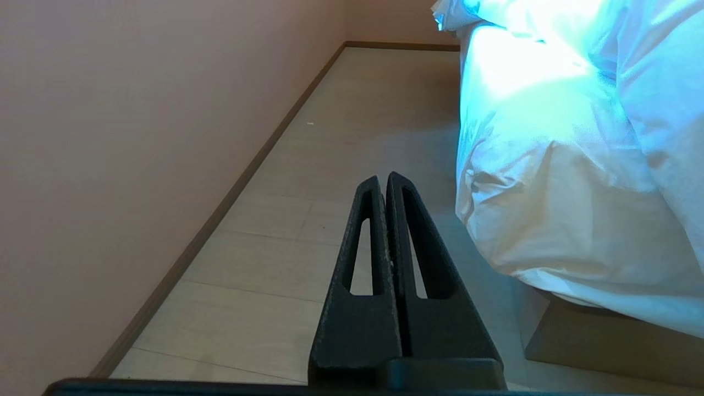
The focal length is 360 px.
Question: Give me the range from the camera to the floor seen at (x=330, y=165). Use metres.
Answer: Around 1.393 metres

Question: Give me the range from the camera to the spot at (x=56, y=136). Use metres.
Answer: Around 0.640 metres

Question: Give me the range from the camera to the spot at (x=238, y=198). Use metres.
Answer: Around 1.264 metres

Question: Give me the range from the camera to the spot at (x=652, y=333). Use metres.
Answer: Around 0.657 metres

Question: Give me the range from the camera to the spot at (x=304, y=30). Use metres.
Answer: Around 1.715 metres

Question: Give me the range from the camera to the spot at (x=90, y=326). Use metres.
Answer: Around 0.773 metres

